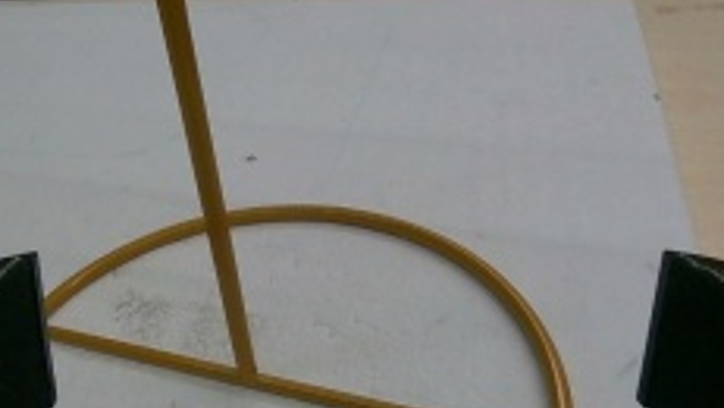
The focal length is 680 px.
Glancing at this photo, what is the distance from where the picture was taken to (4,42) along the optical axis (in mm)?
417

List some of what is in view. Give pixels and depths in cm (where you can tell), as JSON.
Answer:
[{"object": "round base ring", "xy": [553, 356]}, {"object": "upright rod", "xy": [189, 108], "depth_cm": 13.1}]

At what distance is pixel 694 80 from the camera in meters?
0.361

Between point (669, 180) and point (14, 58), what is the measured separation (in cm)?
35.3

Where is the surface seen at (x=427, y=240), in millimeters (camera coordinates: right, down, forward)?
(20, 12, 225)

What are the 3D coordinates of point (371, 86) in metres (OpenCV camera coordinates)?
(0.003, -0.055, 0.330)

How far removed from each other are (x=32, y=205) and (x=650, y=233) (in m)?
0.223

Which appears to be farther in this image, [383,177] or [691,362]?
[383,177]

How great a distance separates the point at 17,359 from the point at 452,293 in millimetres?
147

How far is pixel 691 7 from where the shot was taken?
438 mm

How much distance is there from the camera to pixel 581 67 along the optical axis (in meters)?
0.335

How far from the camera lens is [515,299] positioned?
198mm

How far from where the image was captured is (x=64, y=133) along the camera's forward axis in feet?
1.005

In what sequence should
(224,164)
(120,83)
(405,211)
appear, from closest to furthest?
(405,211) → (224,164) → (120,83)

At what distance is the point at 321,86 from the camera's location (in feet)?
1.091

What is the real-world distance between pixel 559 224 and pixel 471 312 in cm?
5.4

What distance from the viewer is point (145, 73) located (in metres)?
0.357

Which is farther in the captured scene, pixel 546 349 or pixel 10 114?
pixel 10 114
